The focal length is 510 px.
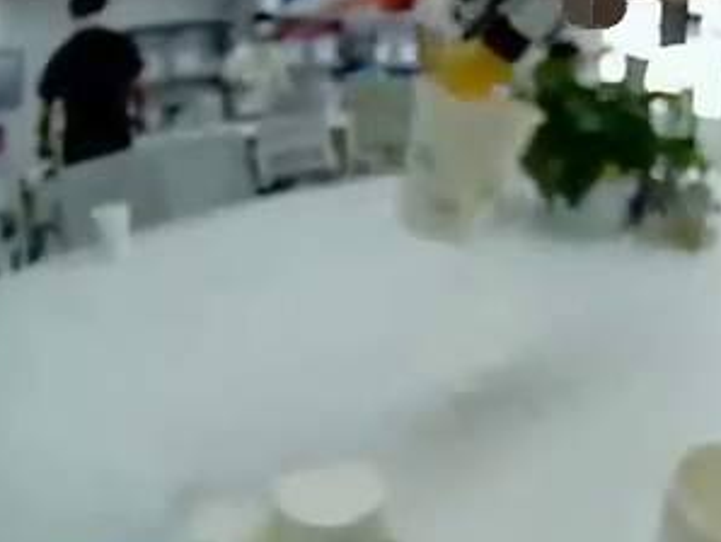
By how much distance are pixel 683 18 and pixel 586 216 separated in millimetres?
1587

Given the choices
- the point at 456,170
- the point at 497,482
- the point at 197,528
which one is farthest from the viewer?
the point at 497,482

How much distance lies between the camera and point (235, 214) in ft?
3.551

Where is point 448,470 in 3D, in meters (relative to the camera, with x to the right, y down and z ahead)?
(0.060, 0.139, 0.338)

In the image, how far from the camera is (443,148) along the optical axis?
0.266 metres

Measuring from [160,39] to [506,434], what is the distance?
5167 mm

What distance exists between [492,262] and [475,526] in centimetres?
48.4

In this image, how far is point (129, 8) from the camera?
419.5 centimetres

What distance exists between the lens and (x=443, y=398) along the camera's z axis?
0.422m

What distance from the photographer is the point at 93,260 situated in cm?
87.7

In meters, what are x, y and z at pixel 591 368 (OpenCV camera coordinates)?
(0.218, 0.090, 0.447)

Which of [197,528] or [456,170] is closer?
[197,528]

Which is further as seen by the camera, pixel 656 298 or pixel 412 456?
pixel 656 298

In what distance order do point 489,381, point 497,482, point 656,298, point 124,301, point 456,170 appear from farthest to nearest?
point 124,301 > point 656,298 > point 489,381 > point 497,482 > point 456,170

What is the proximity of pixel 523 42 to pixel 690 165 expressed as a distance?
659 millimetres

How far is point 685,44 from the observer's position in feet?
5.625

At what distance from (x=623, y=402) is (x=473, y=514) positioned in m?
0.189

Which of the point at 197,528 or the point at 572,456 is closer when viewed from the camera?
the point at 197,528

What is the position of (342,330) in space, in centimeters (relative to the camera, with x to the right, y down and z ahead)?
(-1.9, 6.3, 55.1)

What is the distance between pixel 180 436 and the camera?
39.1 centimetres

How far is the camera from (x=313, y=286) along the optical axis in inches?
26.28

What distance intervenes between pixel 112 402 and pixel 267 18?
17.416 feet

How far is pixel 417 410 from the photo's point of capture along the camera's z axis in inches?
16.06
